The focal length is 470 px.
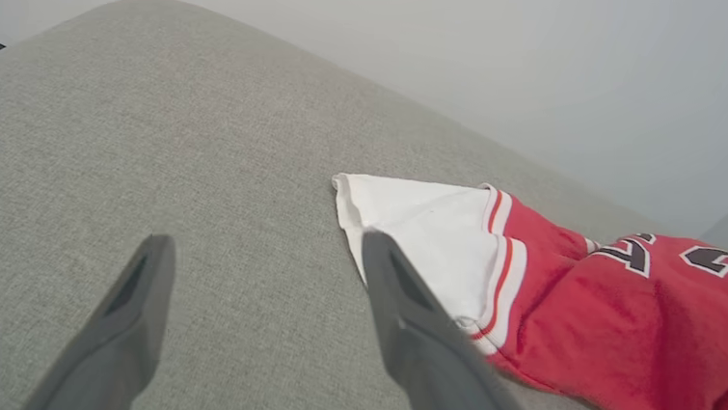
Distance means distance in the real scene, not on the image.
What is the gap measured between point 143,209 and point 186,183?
34 millimetres

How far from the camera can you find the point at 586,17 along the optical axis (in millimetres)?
663

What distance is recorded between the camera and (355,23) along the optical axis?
69.5cm

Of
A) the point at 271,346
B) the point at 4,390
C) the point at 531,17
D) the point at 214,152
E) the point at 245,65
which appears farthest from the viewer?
the point at 531,17

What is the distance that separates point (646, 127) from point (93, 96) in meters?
0.74

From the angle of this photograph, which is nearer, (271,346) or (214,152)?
(271,346)

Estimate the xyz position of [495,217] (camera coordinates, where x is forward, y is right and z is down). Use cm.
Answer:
(34.7, 8.6, 0.8)

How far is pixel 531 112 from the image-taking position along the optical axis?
75.6cm

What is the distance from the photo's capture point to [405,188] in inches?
13.36

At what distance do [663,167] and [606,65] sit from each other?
7.80 inches

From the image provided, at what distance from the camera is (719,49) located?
2.205ft

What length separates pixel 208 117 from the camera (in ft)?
1.07

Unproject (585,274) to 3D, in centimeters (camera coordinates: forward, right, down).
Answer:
(28.9, 11.9, 3.7)

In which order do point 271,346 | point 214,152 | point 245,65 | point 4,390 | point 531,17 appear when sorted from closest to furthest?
1. point 4,390
2. point 271,346
3. point 214,152
4. point 245,65
5. point 531,17

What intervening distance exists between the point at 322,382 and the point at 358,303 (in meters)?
0.05

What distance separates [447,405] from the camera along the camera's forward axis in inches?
2.91

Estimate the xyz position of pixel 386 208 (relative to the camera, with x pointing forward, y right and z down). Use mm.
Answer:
(314, 13, 2)

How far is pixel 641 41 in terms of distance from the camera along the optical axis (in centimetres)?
67.6

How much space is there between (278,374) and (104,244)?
0.11m

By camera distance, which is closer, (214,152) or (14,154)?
(14,154)

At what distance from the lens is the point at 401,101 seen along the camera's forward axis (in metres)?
0.46
